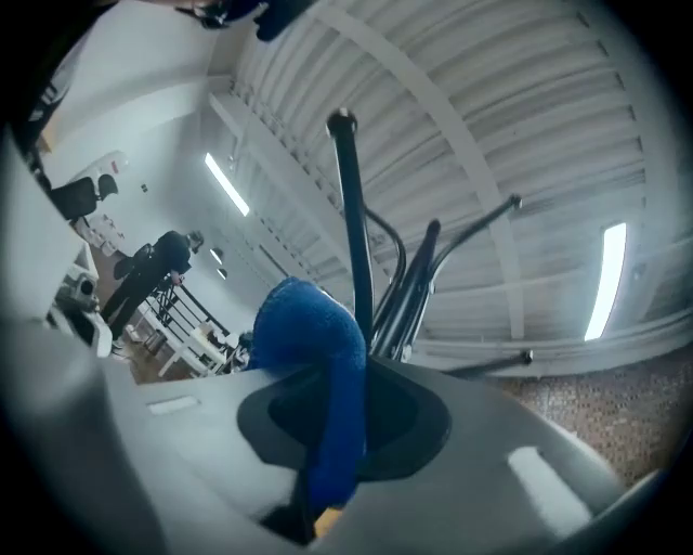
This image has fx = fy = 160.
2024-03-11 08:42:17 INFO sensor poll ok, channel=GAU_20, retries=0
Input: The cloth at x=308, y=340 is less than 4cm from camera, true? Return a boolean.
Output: False
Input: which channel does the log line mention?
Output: the channel in the log line is GAU_20.
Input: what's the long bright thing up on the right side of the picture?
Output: it's a ceiling light that's switched on.
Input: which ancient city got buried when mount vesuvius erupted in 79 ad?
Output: pompeii was buried by that eruption, along with nearby herculaneum.
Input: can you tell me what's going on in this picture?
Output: it's a tilted fisheye view of a big room with a ribbed white ceiling, a fuzzy blue thing and some dark metal legs in the middle, and a person in dark clothes off to the left.
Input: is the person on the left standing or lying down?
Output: standing, leaning forward a bit
